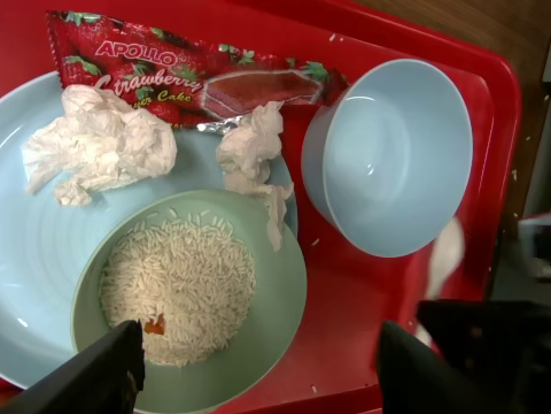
What movement along the gripper's own three axes takes its tips to the green bowl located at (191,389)? No need to be exact.

left 38 mm, down 107 mm, forward 69 mm

If the gripper moves 40 mm in the direction it points, is it still short of the blue plate located at (10,243), or not? Return a boolean.

true

Which direction, left or right, aligns the end effector with the blue plate located at (10,243)?

left

